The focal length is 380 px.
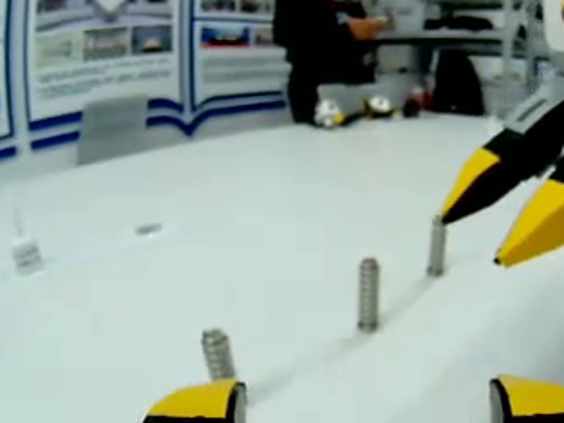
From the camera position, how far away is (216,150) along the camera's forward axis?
958 millimetres

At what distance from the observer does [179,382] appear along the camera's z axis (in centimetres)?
23.5

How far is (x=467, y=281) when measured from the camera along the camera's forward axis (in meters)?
0.32

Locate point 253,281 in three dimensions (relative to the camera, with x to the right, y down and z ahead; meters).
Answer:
(-0.027, 0.065, 0.357)

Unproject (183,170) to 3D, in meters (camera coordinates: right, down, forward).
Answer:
(-0.209, -0.083, 0.786)

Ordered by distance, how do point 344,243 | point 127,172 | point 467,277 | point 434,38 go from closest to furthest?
point 467,277 → point 344,243 → point 127,172 → point 434,38

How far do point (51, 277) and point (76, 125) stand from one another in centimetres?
181.8

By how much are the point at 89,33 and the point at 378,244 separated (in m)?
2.05

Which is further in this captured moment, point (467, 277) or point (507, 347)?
point (467, 277)

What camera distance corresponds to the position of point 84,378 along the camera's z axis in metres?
0.23

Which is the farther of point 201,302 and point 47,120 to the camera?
point 47,120

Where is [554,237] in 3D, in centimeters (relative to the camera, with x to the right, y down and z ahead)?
(12.4, 1.3, 14.4)

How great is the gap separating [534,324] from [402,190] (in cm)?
36.1

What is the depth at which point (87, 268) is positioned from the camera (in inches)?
15.47

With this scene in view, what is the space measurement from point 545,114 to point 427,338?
0.18 m

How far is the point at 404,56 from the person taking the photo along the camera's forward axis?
296.0cm

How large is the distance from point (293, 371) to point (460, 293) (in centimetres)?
16.5

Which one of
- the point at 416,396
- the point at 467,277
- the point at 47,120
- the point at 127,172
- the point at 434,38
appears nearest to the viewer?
the point at 416,396

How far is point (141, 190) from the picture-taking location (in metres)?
0.67

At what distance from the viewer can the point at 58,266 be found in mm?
398

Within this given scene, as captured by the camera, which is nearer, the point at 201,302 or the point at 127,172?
the point at 201,302

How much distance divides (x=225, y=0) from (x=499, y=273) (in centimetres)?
242.7

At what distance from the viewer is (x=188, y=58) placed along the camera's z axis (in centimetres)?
218.5
